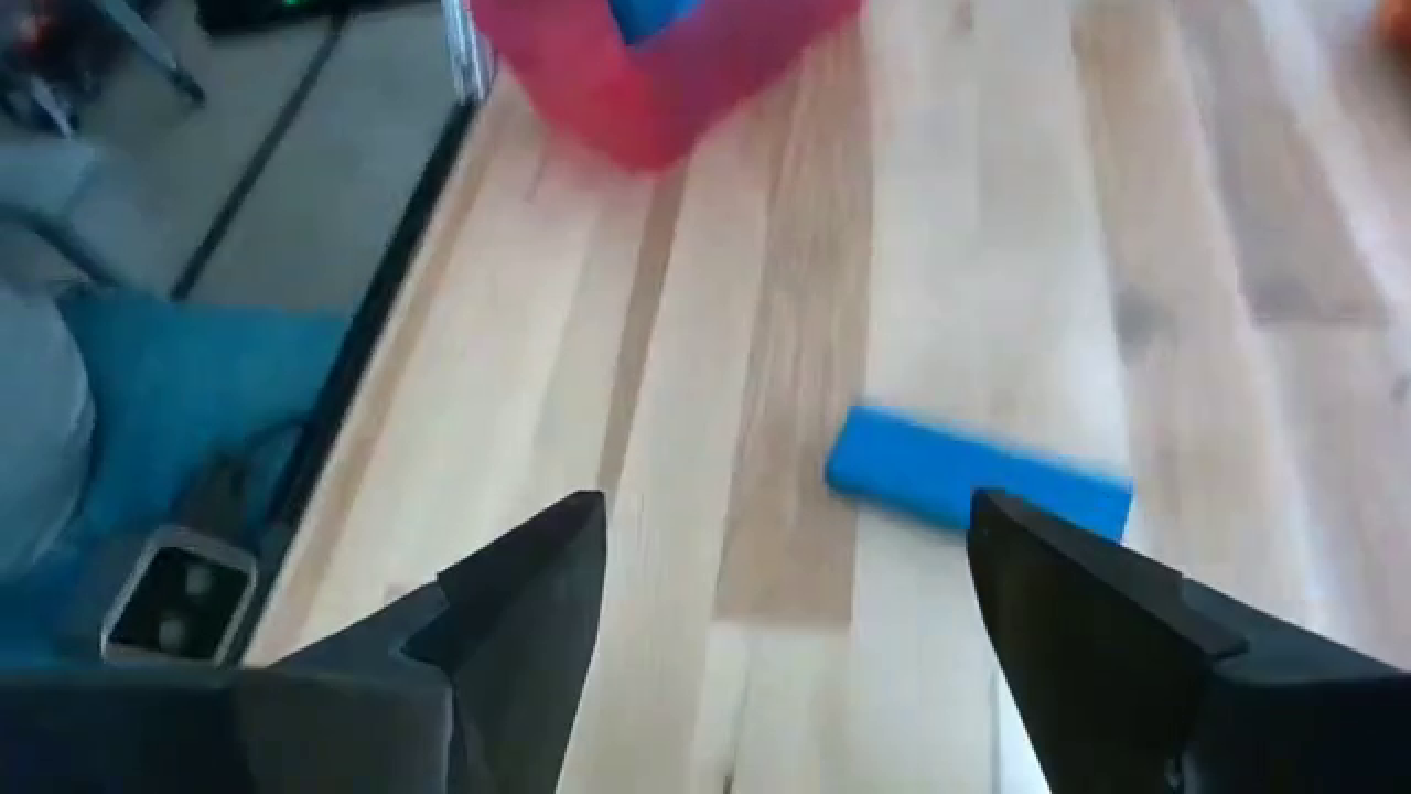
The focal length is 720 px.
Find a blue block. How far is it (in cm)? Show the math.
Location: (913, 466)
Edge pixels: (837, 445), (1122, 528)
Size in pixels = sqrt((1122 - 837)^2 + (528 - 445)^2) = 297 px
True size: about 8.8 cm
Distance from the camera = focal length * true size / size in pixels = 720 * 8.8 / 297 = 21.3 cm
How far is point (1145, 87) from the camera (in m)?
0.307
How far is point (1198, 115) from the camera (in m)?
0.292
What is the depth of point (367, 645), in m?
0.062
